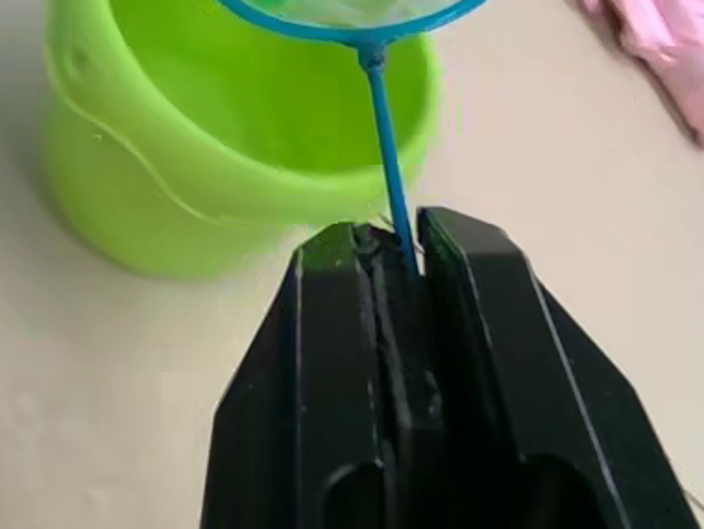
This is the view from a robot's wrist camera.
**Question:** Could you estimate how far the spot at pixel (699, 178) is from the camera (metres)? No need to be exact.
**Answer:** 0.51 metres.

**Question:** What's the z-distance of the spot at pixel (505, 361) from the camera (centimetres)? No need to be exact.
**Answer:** 6 centimetres, roughly.

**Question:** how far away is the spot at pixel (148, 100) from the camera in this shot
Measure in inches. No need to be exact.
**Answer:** The camera is 7 inches from the spot at pixel (148, 100).

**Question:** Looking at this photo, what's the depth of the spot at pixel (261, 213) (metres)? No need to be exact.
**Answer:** 0.18 metres or so.

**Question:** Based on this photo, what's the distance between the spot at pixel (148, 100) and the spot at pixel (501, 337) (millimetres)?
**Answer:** It comes to 131 millimetres.

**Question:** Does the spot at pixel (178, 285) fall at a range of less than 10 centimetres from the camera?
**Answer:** nope

